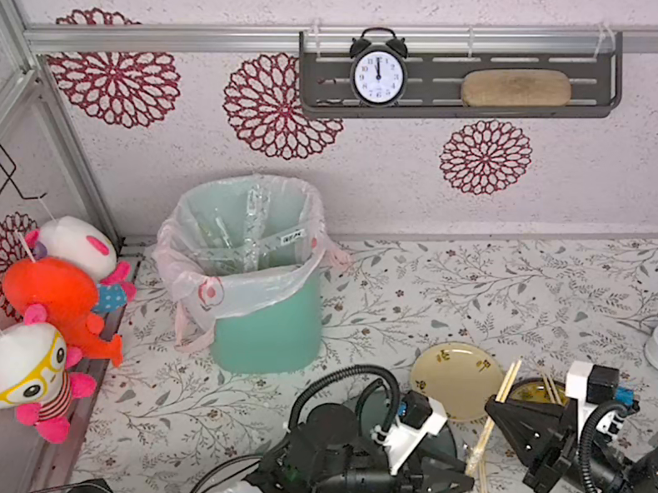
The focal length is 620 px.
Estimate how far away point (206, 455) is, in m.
0.95
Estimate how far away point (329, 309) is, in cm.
113.4
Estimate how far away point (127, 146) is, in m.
1.11
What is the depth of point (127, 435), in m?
0.97
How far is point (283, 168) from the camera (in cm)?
115.5
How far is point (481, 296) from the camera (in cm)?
115.3
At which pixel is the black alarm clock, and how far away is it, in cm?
(378, 76), 91.5 cm
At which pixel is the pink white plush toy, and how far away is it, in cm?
(68, 240), 95.6 cm
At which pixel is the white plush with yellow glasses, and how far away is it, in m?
(28, 369), 0.811 m
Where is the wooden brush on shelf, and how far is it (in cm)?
(479, 88), 92.5 cm
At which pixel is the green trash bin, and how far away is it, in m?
(246, 251), 0.923 m
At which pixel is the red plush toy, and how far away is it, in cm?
(67, 292), 92.4 cm
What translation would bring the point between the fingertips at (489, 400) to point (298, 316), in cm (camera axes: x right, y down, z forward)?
-23.3, -8.8, 15.0
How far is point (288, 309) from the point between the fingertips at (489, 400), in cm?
30.4
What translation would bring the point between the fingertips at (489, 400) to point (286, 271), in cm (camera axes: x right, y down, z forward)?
-24.8, -15.0, 14.5
